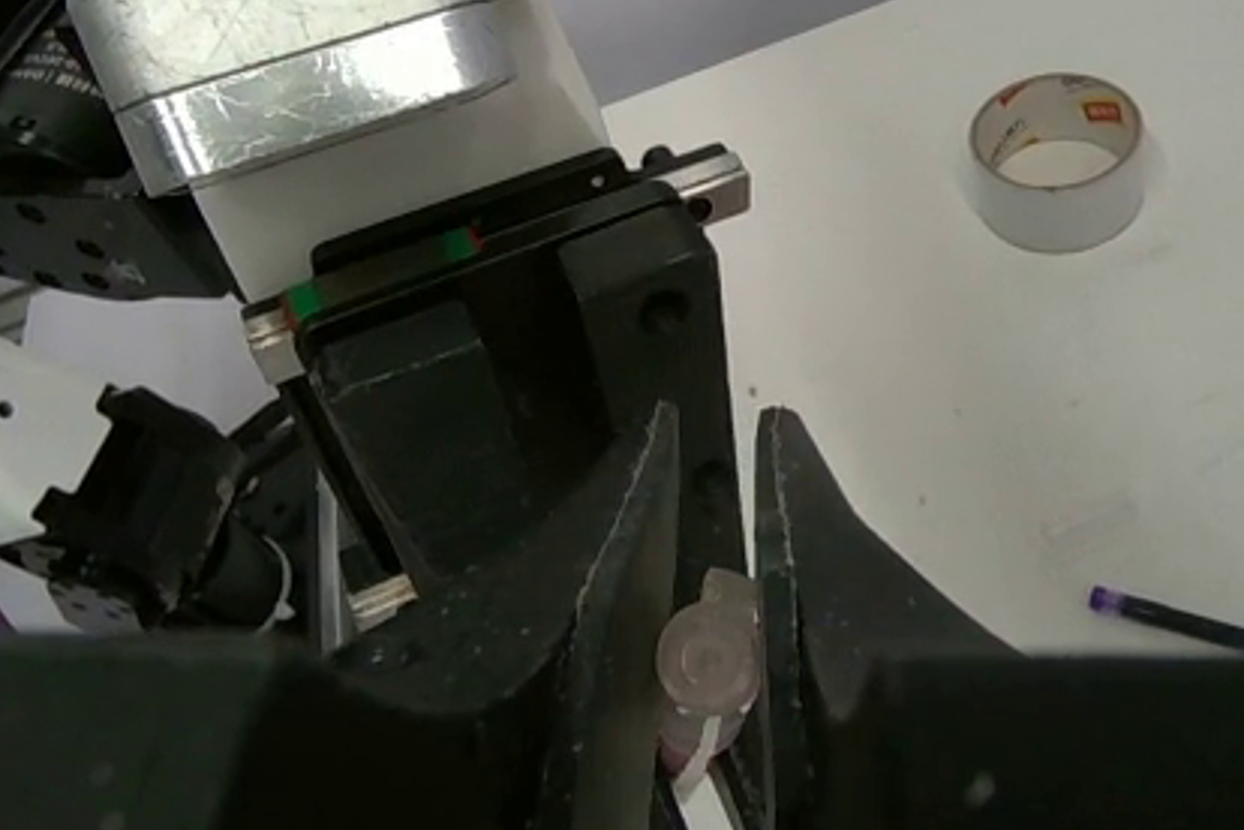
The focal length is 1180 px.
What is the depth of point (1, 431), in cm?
42.5
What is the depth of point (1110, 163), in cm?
55.9
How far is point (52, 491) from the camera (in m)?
0.435
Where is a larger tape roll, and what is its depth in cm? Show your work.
Position in the image: (1065, 215)
Edges: (969, 162), (1143, 162)
Size in the image = 1143 - 969 = 174 px
Physical size: about 8.0 cm
Depth = focal length * physical size / size in the image = 1180 * 8.0 / 174 = 54.3 cm
